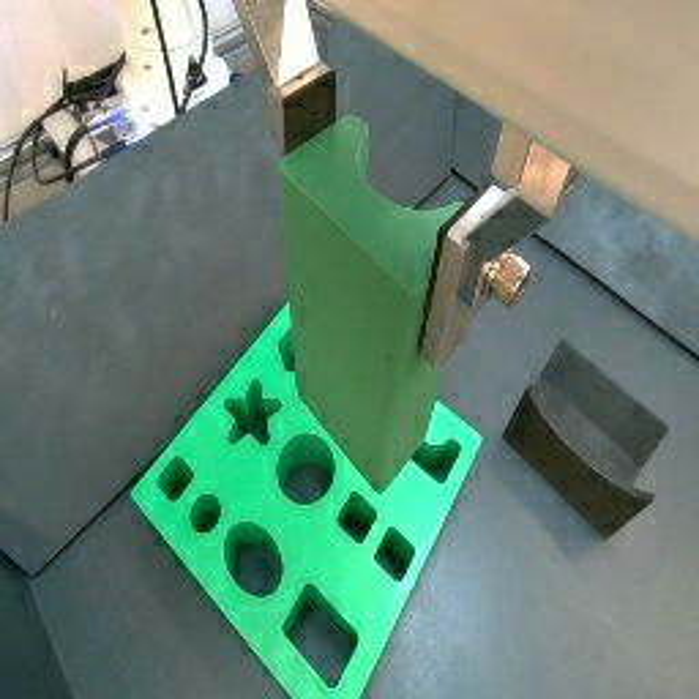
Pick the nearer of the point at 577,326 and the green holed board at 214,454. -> The green holed board at 214,454.
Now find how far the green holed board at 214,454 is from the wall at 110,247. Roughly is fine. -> 18 cm.
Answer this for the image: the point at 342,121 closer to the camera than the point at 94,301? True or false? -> True.
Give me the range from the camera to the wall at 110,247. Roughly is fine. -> 41 cm.
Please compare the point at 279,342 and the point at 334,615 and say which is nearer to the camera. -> The point at 334,615.
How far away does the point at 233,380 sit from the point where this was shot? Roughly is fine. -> 43 cm.
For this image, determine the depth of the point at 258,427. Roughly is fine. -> 46 cm.
